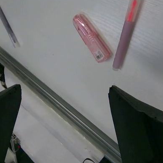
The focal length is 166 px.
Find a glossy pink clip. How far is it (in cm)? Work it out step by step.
Position in the image: (91, 43)
Edge pixels: (76, 14), (106, 60)
Apparent size = sqrt((106 - 76)**2 + (60 - 14)**2) = 55 px
Actual size ~ 8.5 cm
Distance = focal length * actual size / apparent size = 166 * 8.5 / 55 = 25.7 cm
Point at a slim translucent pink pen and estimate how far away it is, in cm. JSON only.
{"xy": [126, 31], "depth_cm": 21.6}
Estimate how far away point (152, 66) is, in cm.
22.3
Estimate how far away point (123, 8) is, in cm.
21.4
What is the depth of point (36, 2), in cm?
31.8
